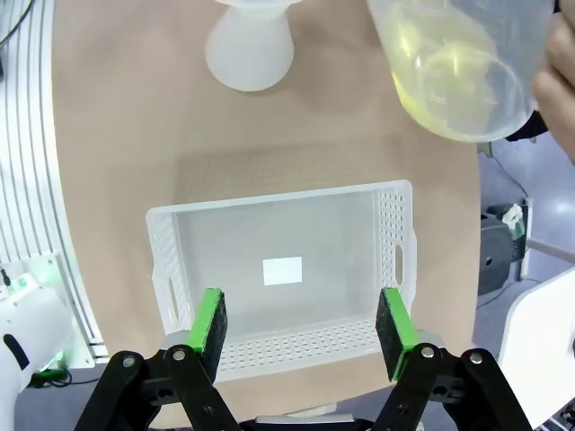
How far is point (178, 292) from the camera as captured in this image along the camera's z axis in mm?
385

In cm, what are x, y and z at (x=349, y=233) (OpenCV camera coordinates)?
(8.2, 1.7, 43.5)

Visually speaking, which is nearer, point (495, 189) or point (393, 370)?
point (393, 370)

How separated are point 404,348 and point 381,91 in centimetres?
39.0

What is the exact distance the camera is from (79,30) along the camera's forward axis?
32.3cm

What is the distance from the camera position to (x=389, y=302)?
126 millimetres

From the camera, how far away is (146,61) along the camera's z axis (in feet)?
1.150

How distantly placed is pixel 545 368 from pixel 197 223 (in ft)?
3.025

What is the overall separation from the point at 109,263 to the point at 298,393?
1.122 feet

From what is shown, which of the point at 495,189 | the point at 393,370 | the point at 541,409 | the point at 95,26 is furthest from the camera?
the point at 495,189

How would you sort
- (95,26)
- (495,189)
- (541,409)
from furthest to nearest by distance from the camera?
(495,189) → (541,409) → (95,26)

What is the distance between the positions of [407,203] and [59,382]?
706 millimetres

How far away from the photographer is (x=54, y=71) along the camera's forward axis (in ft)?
1.070

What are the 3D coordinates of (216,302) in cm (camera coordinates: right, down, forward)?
(-3.0, 3.4, 13.0)

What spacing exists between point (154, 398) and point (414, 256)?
1.131ft

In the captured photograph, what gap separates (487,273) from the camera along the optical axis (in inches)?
41.28

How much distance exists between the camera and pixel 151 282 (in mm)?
396

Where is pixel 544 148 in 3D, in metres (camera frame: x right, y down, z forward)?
(1.730, -0.486, 1.695)

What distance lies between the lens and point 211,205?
32.8 cm

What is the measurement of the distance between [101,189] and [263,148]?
21.4cm

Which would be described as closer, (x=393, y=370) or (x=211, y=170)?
(x=393, y=370)

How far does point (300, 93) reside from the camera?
0.392m

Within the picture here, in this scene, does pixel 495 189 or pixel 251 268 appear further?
pixel 495 189
